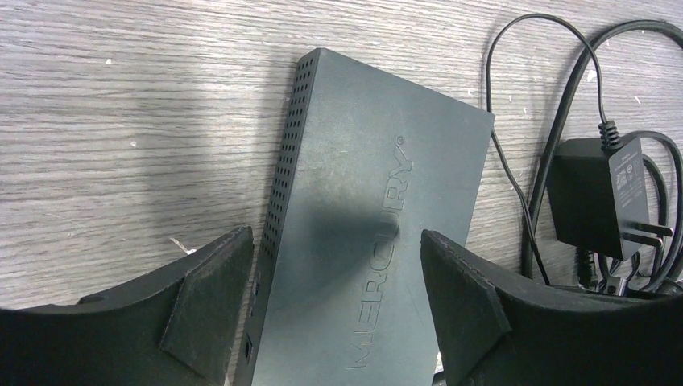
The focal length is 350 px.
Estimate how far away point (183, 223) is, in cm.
14.4
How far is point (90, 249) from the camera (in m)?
0.131
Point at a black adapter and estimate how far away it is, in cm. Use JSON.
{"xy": [596, 177], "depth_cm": 20.4}
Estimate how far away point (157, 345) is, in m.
0.073
